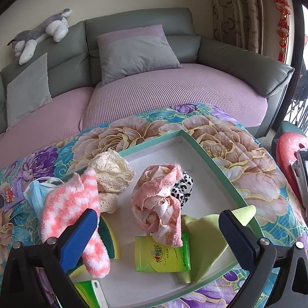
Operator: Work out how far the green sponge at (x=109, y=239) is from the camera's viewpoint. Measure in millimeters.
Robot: 150 millimeters
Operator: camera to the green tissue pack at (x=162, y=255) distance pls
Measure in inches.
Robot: 5 inches
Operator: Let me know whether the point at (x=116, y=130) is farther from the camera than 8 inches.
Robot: Yes
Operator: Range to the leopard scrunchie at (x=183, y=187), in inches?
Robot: 8 inches
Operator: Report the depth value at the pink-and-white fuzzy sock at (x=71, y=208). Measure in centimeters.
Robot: 14 centimeters
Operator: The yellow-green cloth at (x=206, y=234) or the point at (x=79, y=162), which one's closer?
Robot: The yellow-green cloth at (x=206, y=234)
